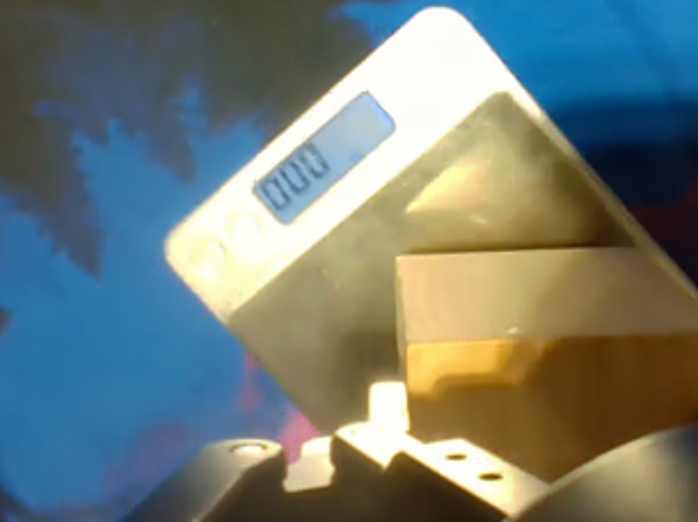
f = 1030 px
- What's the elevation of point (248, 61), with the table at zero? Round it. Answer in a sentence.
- It's 0 cm up.
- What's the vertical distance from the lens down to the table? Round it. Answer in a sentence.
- It's 28 cm up.
